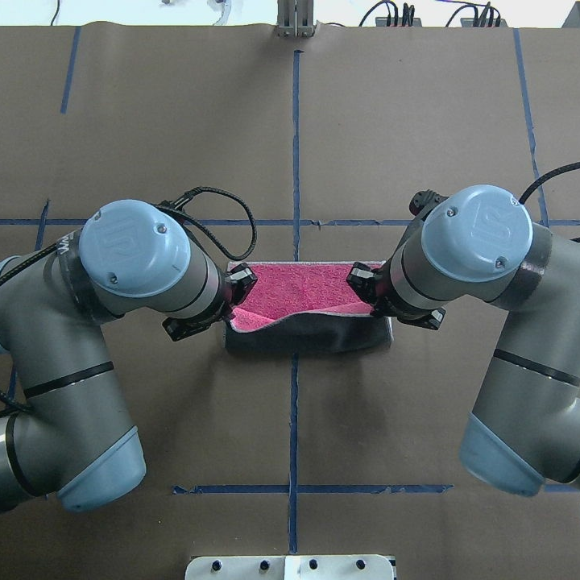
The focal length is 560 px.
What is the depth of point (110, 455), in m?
0.46
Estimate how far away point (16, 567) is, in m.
0.71
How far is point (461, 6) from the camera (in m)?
1.18
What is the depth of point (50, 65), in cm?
100.3
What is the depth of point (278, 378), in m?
0.81
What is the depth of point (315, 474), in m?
0.76
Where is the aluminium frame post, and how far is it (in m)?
(295, 18), 0.992 m
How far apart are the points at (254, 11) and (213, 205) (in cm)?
54.2
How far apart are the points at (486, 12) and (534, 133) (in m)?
0.33
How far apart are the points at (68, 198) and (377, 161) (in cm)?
50.6
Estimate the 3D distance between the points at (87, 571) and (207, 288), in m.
0.43
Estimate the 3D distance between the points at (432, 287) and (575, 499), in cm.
45.0
